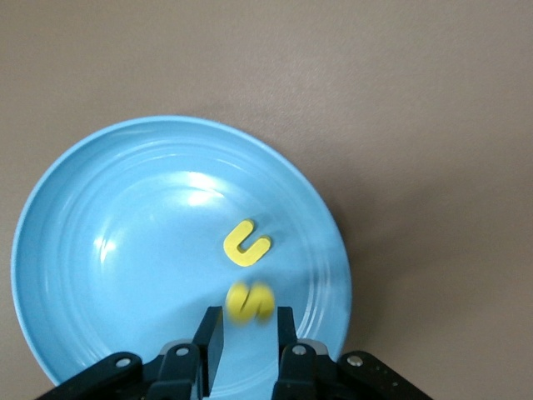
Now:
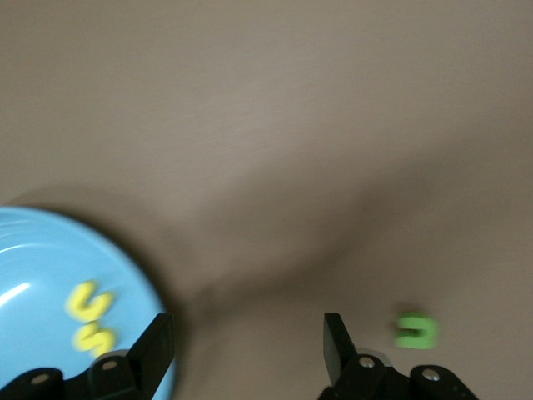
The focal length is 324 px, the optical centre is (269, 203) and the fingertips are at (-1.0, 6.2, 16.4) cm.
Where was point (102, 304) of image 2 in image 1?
[259, 251]
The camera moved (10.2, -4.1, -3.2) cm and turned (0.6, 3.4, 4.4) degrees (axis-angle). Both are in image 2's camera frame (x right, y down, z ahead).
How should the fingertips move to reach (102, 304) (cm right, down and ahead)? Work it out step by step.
Match in image 1: (259, 251)
Lens distortion: small
With the camera's turn undone = (259, 251) rotated by (-0.6, -3.4, -4.4) degrees = (244, 256)
Parallax in x = 244 - 102 = 142 px
Pixels from centre = 244 - 269 = -25 px
Depth = (focal length · move right - pixels from centre · move ahead) / parallax = (324 · 10.2 - (-25) · (-3.2)) / 142 = (3304.8 - 80) / 142 = 3224.8 / 142 = 22.7 cm
Right of the camera = (x - centre x) · depth / focal length = (102 - 269) · 22.7 / 324 = -11.7 cm
Down from the camera = (y - centre y) · depth / focal length = (304 - 203) · 22.7 / 324 = 7.1 cm
From the fingertips = (right, down, depth) - fingertips = (-11.7, 7.1, 22.7) - (-1.0, 6.2, 16.4) = (-10.7, 0.9, 6.3) cm
Between the fingers? no
